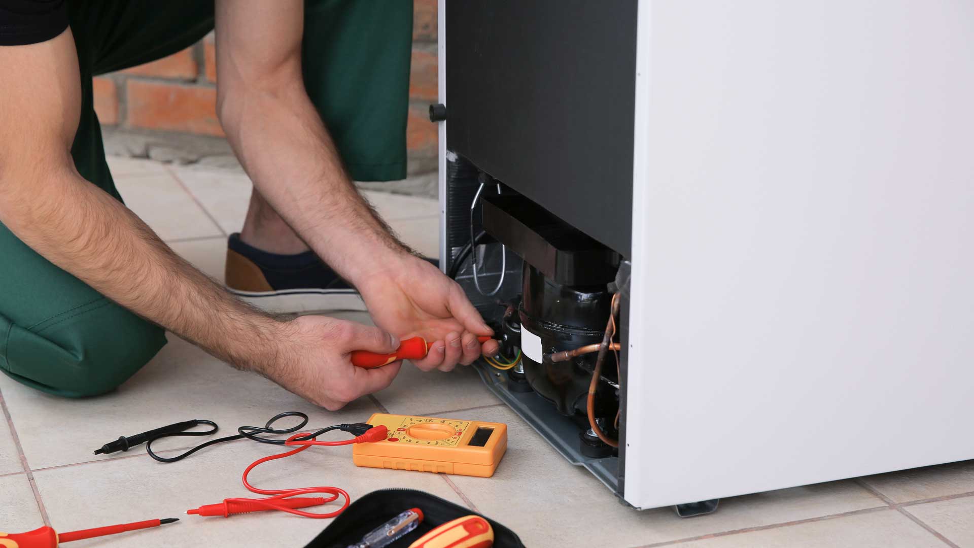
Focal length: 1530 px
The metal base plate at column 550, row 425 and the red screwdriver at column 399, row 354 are 0.15 m apart.
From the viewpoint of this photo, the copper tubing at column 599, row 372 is 1.23 m away.
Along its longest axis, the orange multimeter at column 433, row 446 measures 0.13 m.
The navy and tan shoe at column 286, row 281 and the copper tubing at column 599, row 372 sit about 0.59 m from each other.
